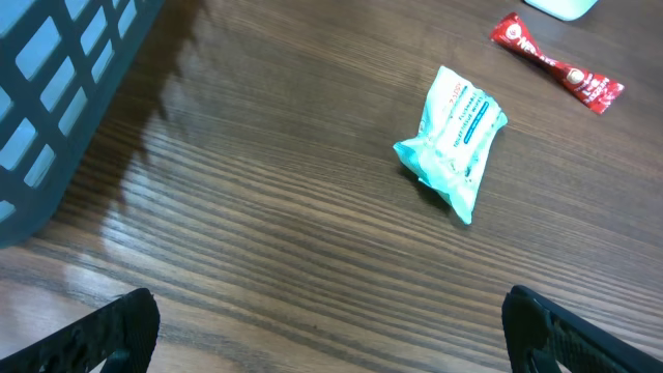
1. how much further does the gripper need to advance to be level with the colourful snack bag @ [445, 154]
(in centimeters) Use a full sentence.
Counting only the direction the gripper points, the colourful snack bag @ [445, 154] is ahead of the jaw tips by 17.2 cm.
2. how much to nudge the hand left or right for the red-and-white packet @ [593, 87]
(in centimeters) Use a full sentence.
Centering the tool tip on the red-and-white packet @ [593, 87] calls for a sideways translation of 29.5 cm right.
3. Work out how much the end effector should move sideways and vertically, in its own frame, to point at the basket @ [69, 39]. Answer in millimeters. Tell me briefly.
Go 120 mm left and 66 mm up.
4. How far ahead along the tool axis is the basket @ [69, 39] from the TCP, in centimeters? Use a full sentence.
The approach-axis offset between the TCP and the basket @ [69, 39] is 9.5 cm.
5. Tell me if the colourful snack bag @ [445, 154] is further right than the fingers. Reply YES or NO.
YES
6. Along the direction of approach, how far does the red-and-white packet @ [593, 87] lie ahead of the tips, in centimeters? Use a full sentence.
The fingertips would draw even with the red-and-white packet @ [593, 87] after a forward move of 31.7 cm.
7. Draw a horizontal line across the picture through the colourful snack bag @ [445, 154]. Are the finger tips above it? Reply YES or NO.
NO.
